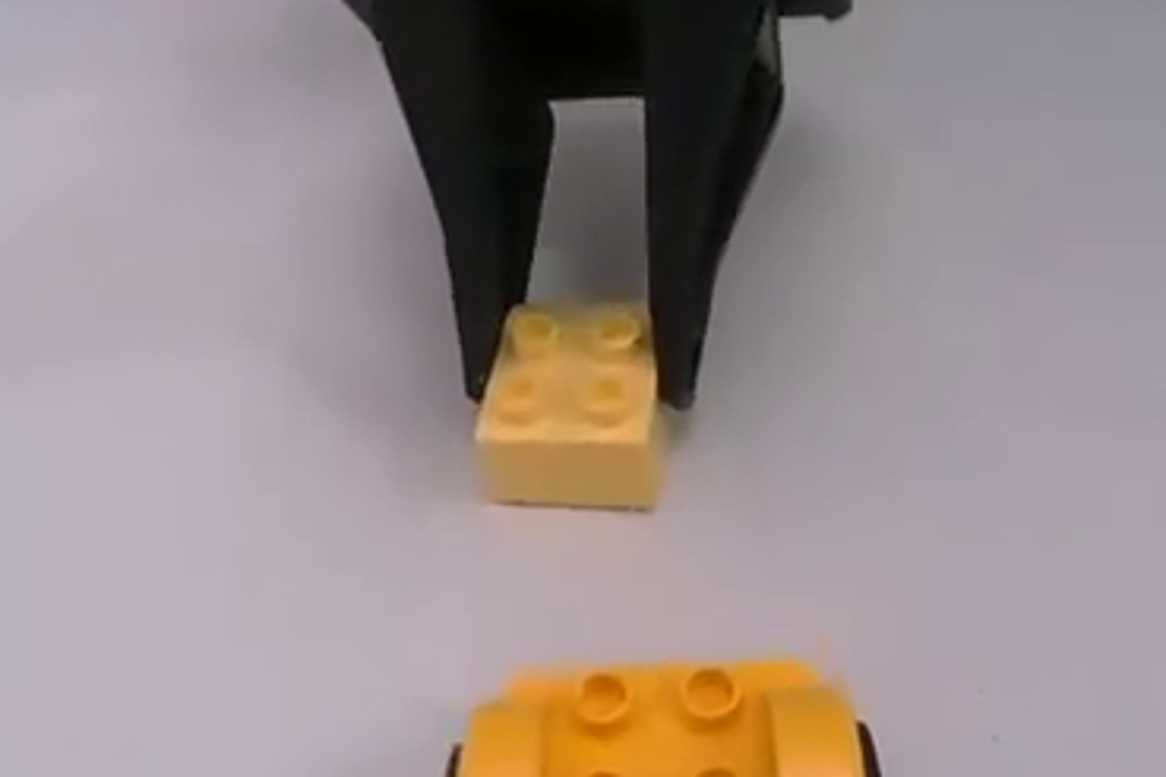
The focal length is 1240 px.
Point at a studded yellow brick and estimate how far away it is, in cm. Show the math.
Pixel: (573, 431)
Opposite edges: (568, 311), (568, 503)
Size in pixels = 503 − 311 = 192 px
Physical size ≈ 3.8 cm
Distance from the camera = focal length × physical size / size in pixels = 1240 × 3.8 / 192 = 24.5 cm
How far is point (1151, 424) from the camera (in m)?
0.233
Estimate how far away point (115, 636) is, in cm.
23.0
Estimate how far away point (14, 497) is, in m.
0.256
